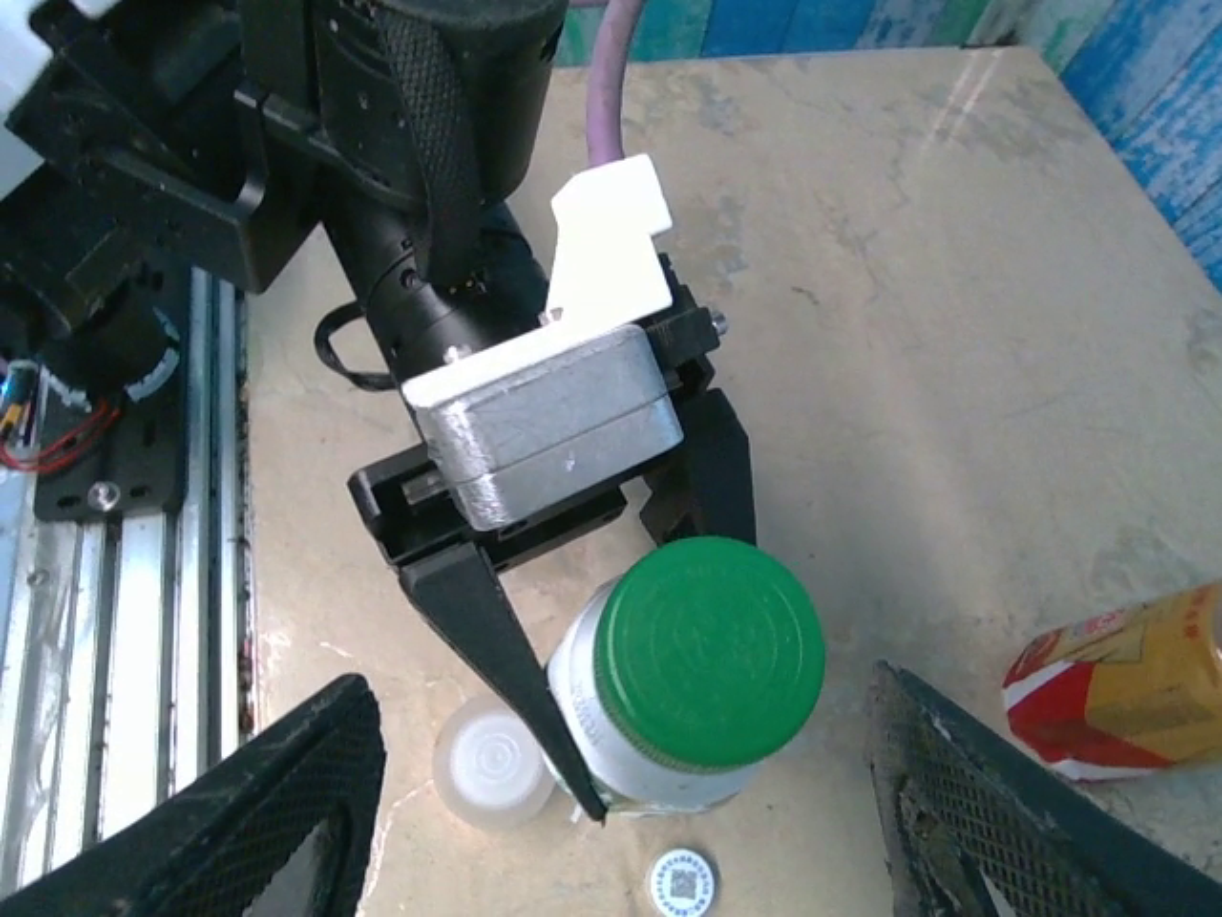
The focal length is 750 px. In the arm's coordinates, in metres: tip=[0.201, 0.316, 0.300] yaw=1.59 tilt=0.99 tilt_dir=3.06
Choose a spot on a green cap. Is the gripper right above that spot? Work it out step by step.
Green cap: pixel (711, 639)
Going straight down, the gripper lands at: (567, 782)
Gap right in the image ≈ 0.018 m
Gap up in the image ≈ 0.017 m
Image right, in the arm's axes = (cos(yaw), sin(yaw)) = (cos(1.59), sin(1.59)) = (-0.019, 1.000)
Image up, in the arm's axes = (-sin(yaw), cos(yaw)) = (-1.000, -0.019)
Move = gap right * image right + gap up * image up = 0.018 * (-0.019, 1.000) + 0.017 * (-1.000, -0.019) = (-0.017, 0.018) m
Goal = tip + move = (0.201, 0.316) + (-0.017, 0.018) = (0.184, 0.334) m
Distance to move = sqrt((-0.017)^2 + 0.018^2) = 0.025 m
Lined up (within 0.02 m)? 0.025 >= 0.02, so no
